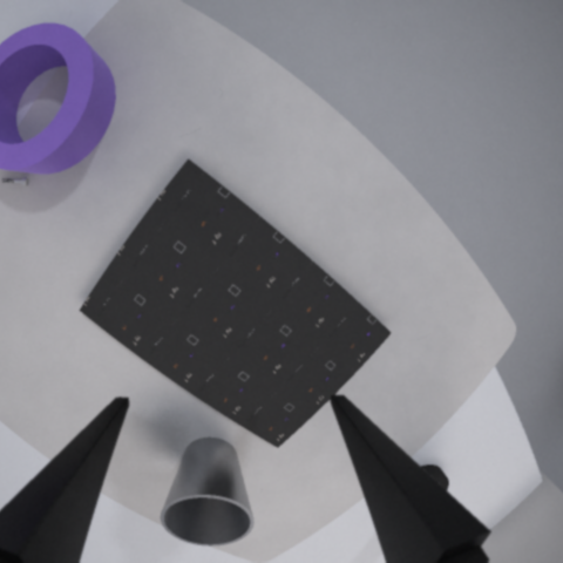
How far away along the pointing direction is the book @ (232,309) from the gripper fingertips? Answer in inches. 4.5 in
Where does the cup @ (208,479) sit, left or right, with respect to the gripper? left
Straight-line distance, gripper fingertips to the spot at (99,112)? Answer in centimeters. 20.4 cm
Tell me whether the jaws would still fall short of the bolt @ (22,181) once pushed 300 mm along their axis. no
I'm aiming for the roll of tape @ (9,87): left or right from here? left
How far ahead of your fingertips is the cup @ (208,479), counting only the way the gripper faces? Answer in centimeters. 6.3 cm
